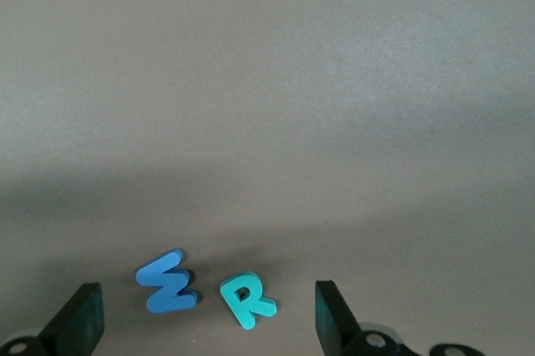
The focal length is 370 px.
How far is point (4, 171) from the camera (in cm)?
24.0
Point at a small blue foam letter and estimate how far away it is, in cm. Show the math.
Pixel: (249, 304)
Edges: (233, 276), (257, 313)
Size in pixels = √((257 − 233)² + (313 − 276)²) = 44 px
Physical size ≈ 2.9 cm
Depth = focal length × physical size ÷ size in pixels = 370 × 2.9 ÷ 44 = 24.4 cm
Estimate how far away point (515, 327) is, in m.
0.24
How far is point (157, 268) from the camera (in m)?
0.24
